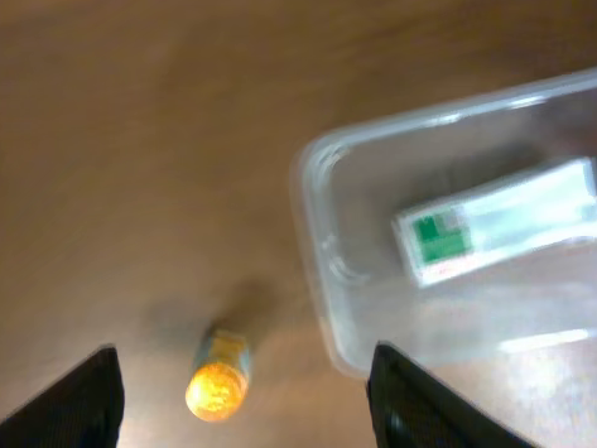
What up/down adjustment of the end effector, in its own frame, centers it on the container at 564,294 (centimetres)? You'd move 11.6 cm down.
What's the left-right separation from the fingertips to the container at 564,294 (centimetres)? For the container at 564,294: 24.2 cm right.
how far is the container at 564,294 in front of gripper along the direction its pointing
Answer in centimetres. Looks like 18.5 cm.
